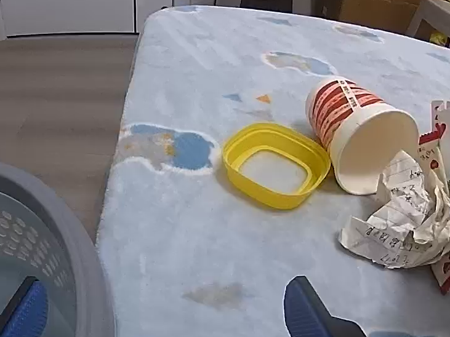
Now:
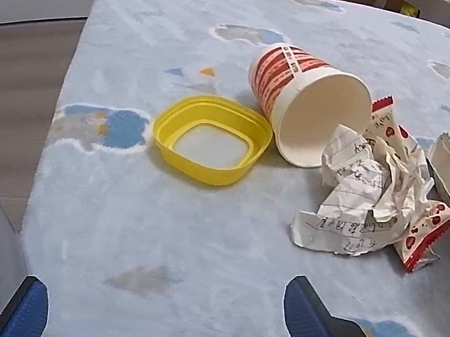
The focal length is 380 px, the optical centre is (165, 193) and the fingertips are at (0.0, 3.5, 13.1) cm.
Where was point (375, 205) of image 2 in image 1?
[416, 228]
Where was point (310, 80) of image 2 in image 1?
[368, 115]
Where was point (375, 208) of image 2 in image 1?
[415, 231]
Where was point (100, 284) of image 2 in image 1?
[179, 298]
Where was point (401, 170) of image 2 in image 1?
[445, 203]
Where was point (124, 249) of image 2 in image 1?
[200, 266]
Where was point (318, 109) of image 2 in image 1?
[374, 142]
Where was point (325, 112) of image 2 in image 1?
[380, 145]
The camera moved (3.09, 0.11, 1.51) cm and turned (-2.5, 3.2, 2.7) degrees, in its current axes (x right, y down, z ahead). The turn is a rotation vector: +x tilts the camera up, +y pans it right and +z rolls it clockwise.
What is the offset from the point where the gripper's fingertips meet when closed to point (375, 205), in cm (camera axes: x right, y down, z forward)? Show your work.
Match in image 1: (416, 228)
Lens distortion: too large to triangulate
Depth ~ 18.8 cm
Right of the camera ~ 11.6 cm
Down from the camera ~ 0.7 cm
Offset = (right, down, depth) - fingertips = (11.6, 0.7, 18.8) - (0.0, 3.5, 13.1) = (11.6, -2.8, 5.7) cm
Between the fingers? no
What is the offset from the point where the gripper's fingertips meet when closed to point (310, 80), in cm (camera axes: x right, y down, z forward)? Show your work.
Match in image 1: (368, 115)
Lens distortion: too large to triangulate
Depth ~ 20.5 cm
Right of the camera ~ 8.5 cm
Down from the camera ~ -6.7 cm
Offset = (right, down, depth) - fingertips = (8.5, -6.7, 20.5) - (0.0, 3.5, 13.1) = (8.5, -10.2, 7.4) cm
Between the fingers? no
